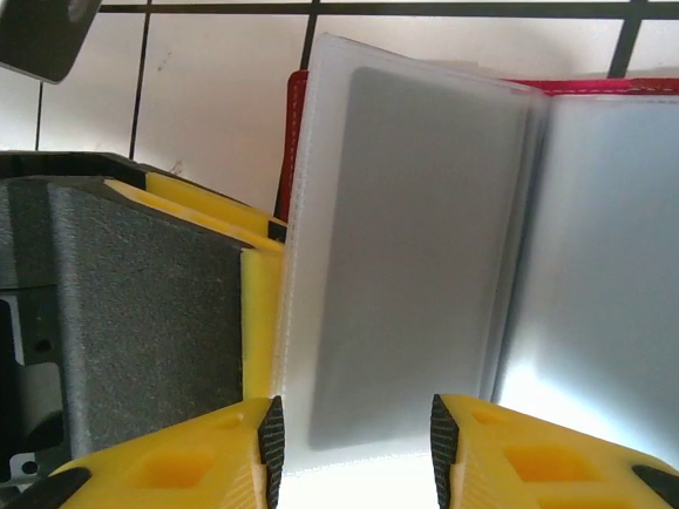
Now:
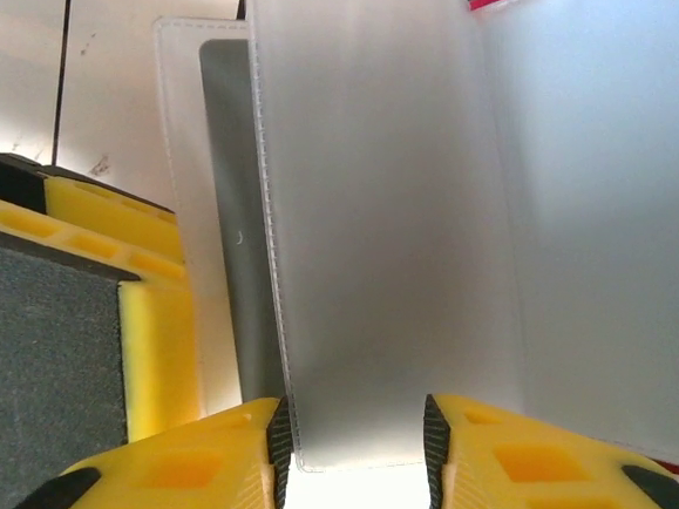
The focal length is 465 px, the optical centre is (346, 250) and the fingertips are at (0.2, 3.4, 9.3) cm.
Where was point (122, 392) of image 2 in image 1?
[239, 344]
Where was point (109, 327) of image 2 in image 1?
[232, 287]
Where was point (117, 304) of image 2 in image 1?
[239, 267]
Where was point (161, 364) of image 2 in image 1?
[269, 320]
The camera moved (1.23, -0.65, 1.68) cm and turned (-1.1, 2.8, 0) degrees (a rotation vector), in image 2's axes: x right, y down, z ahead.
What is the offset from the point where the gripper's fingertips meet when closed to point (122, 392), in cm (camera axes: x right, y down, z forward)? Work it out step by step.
Same point in image 1: (239, 344)
Lens distortion: small
Without the rotation = (239, 344) rotated by (1.1, -2.8, 0) degrees = (215, 336)
Shift in x = 215 − 122 = 93 px
Pixels from centre = 215 − 346 = -131 px
Depth = (focal length × move right − pixels from centre × move ahead) / shift = (465 × 1.23 − (-131) × 1.68) / 93 = (571.95 − (-220.08)) / 93 = 792.03 / 93 = 8.5 cm
Right of the camera = (x − centre x) × depth / focal length = (122 − 346) × 8.5 / 465 = -4.1 cm
Down from the camera = (y − centre y) × depth / focal length = (392 − 250) × 8.5 / 465 = 2.6 cm
From the fingertips = (right, down, depth) − fingertips = (-4.1, 2.6, 8.5) − (0.2, 3.4, 9.3) = (-4.3, -0.8, -0.8) cm
Would closing now pinch that exact spot? maybe
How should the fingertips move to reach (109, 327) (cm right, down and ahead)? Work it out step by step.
Same point in image 1: (232, 287)
Lens distortion: small
Without the rotation = (232, 287) rotated by (1.1, -2.8, 0) degrees = (208, 278)
Shift in x = 208 − 109 = 99 px
Pixels from centre = 208 − 346 = -138 px
Depth = (focal length × move right − pixels from centre × move ahead) / shift = (465 × 1.23 − (-138) × 1.68) / 99 = (571.95 − (-231.84)) / 99 = 803.79 / 99 = 8.1 cm
Right of the camera = (x − centre x) × depth / focal length = (109 − 346) × 8.1 / 465 = -4.1 cm
Down from the camera = (y − centre y) × depth / focal length = (327 − 250) × 8.1 / 465 = 1.3 cm
From the fingertips = (right, down, depth) − fingertips = (-4.1, 1.3, 8.1) − (0.2, 3.4, 9.3) = (-4.3, -2.1, -1.2) cm
Would closing now pinch that exact spot? no
